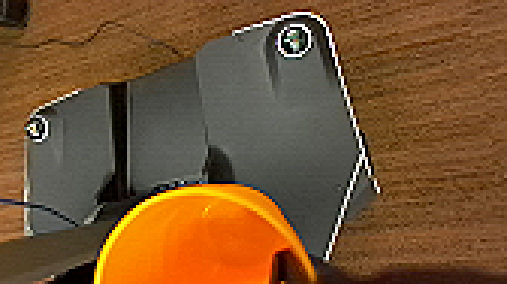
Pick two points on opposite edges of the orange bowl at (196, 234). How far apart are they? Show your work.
True span ~ 7.7 cm
Edges: (110, 234), (294, 234)
Span in pixels = 294 - 110 = 184 px
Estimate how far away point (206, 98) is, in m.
0.466
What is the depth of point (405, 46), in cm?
48.6
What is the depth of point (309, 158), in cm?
40.3
